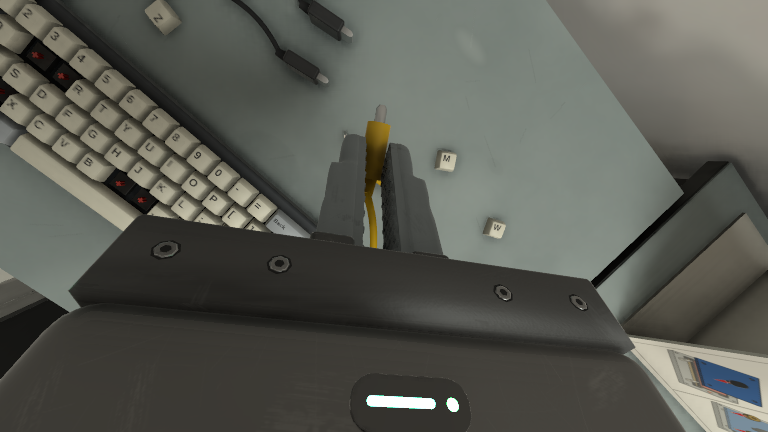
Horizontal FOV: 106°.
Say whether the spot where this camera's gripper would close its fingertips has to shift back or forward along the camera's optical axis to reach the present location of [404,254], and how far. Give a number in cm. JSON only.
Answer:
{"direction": "back", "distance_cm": 8.0}

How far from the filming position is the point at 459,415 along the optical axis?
0.04 metres

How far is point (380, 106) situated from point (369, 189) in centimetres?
4.1

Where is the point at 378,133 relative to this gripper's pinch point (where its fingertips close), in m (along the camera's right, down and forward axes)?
(0.003, -0.010, -0.007)

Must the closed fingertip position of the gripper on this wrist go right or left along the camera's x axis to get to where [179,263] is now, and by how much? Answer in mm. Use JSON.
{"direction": "left", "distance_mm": 32}

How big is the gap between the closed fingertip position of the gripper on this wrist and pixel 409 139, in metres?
0.13

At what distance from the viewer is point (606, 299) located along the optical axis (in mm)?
326

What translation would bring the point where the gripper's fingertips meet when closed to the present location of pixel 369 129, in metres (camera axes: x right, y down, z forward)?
(-0.002, -0.012, -0.005)

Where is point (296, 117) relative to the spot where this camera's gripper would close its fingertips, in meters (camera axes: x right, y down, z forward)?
(-0.071, -0.055, 0.104)

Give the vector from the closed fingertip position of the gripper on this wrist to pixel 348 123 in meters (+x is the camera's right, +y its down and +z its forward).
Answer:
(-0.026, -0.052, 0.109)

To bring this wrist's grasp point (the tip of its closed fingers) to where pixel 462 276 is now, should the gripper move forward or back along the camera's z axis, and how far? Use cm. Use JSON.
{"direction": "back", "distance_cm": 8.1}

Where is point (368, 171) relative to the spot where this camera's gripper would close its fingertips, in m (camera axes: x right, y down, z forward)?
(-0.002, 0.008, -0.004)

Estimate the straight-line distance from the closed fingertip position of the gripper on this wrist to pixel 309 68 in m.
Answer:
0.13

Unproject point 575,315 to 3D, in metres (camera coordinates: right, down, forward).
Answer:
(0.045, 0.023, 0.068)

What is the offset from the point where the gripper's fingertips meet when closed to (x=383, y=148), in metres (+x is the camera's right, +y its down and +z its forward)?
(0.005, -0.003, -0.004)

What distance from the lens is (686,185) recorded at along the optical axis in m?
0.33

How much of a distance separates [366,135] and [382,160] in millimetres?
15

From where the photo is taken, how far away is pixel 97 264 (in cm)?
5.0

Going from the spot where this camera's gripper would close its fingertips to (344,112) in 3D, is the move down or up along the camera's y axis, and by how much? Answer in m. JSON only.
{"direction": "up", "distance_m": 0.061}
